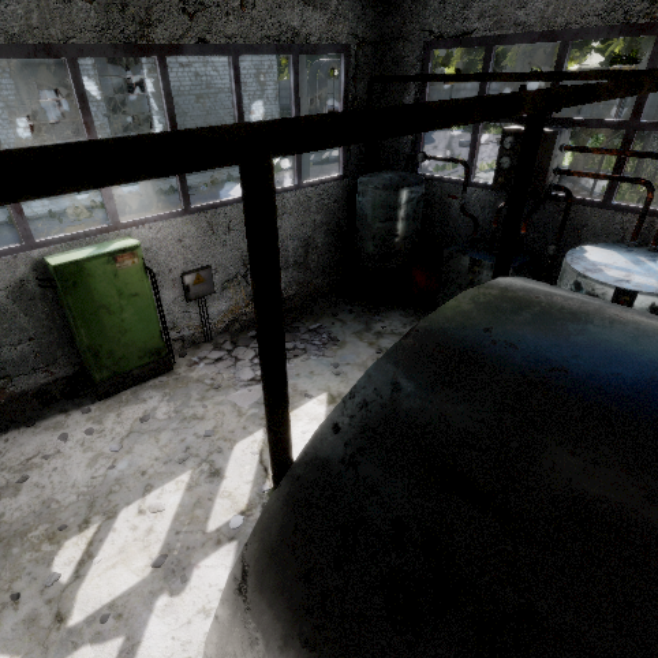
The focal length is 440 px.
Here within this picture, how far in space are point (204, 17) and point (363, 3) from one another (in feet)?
11.8

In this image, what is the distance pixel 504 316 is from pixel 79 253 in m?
6.51

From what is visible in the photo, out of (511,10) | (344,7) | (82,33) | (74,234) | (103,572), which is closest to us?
(103,572)

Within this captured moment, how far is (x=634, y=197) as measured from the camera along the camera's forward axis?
18.0 m

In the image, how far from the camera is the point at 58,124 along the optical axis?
37.4m

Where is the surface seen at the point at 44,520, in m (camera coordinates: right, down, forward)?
(-3.65, 2.47, 5.22)

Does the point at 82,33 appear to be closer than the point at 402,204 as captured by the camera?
Yes

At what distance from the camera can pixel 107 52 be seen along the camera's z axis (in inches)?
246

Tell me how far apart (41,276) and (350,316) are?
6.03m

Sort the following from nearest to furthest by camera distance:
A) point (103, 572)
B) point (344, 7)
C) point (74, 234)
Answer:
1. point (103, 572)
2. point (74, 234)
3. point (344, 7)

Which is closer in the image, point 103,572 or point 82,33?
point 103,572

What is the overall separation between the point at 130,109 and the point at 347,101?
30002 mm

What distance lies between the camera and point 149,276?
772 cm

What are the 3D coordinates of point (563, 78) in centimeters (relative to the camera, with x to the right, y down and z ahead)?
(345, -369, 701)

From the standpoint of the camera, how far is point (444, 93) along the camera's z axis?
143 ft

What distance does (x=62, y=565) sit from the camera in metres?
4.71

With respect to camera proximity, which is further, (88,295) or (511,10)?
(511,10)

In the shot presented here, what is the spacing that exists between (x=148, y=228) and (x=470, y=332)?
6.82 m

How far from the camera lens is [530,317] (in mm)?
2041

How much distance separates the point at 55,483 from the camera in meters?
5.74

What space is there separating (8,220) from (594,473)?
2150 cm

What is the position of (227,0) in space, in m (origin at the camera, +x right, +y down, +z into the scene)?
(-1.62, -5.11, 7.13)

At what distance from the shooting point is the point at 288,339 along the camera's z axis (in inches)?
354
